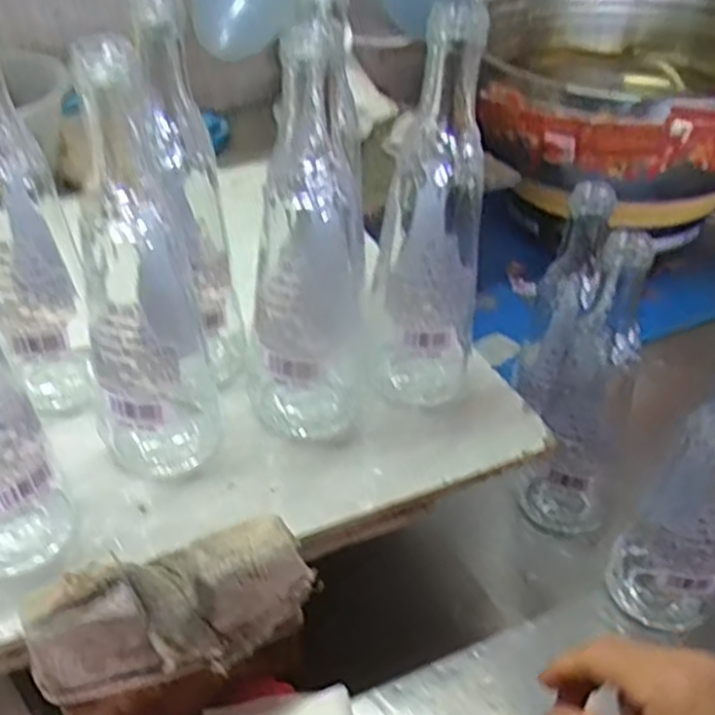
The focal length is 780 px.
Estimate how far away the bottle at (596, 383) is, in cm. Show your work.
Endpoints: (627, 230), (552, 536)
Physical size ≈ 20.1 cm
Size in the image = √((627 - 552)² + (536 - 230)²) = 315 px
Depth = focal length × physical size / size in the image = 780 × 20.1 / 315 = 49.8 cm
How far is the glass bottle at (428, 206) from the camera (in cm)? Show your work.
Endpoints: (446, 2), (417, 407)
Physical size ≈ 21.6 cm
Size in the image = √((446 - 417)² + (407 - 2)²) = 406 px
Depth = focal length × physical size / size in the image = 780 × 21.6 / 406 = 41.5 cm
